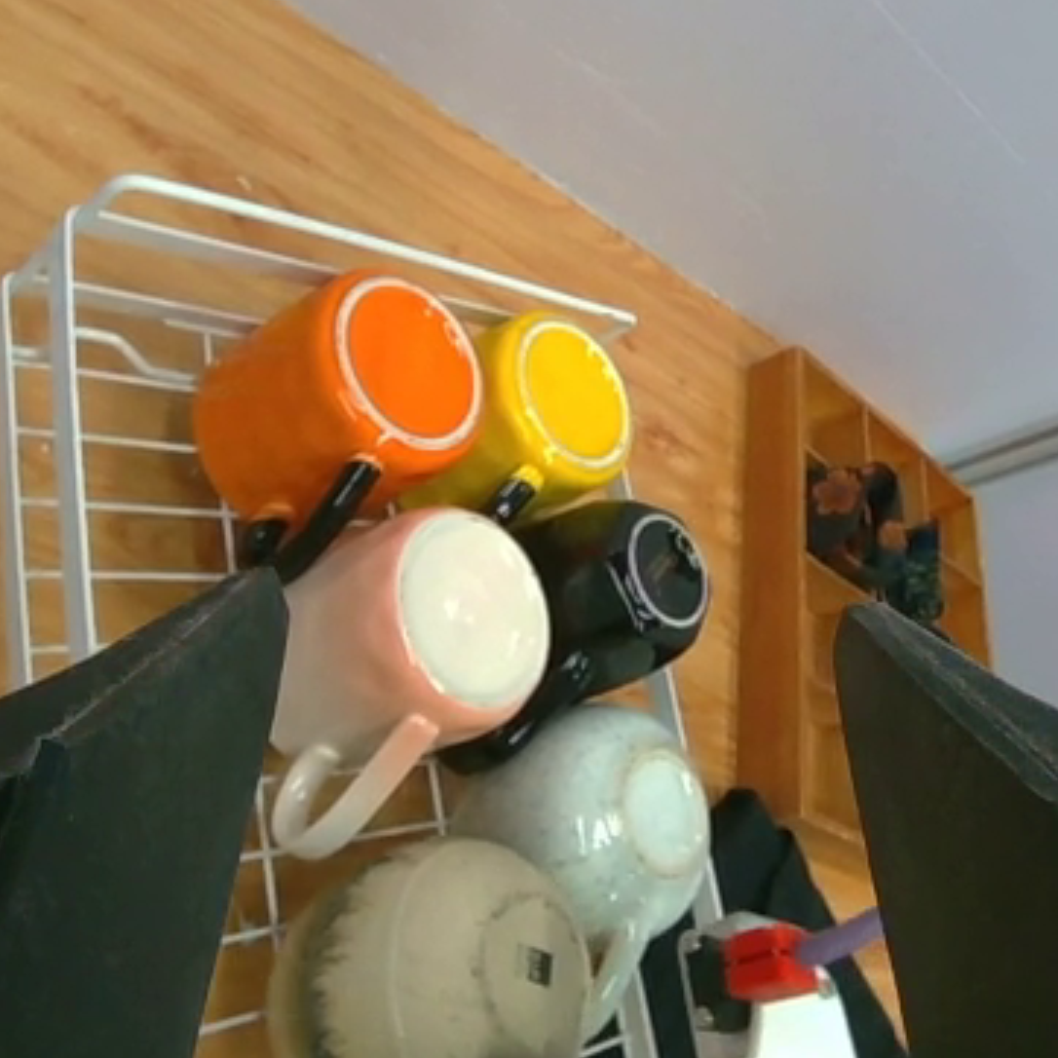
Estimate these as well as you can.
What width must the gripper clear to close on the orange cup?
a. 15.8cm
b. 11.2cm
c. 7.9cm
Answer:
c
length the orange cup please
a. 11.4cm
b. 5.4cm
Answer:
a
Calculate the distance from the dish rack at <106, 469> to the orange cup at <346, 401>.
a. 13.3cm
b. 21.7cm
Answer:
a
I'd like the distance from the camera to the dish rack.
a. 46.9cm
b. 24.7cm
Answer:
a
